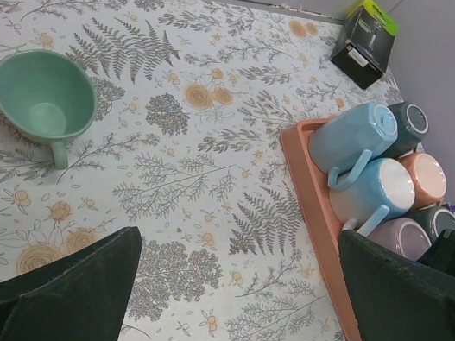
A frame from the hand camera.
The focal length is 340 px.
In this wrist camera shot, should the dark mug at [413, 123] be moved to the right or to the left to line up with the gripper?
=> left
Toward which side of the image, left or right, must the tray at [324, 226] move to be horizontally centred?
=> left
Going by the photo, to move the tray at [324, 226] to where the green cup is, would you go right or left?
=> left
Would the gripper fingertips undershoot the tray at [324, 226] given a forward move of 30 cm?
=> Nope.
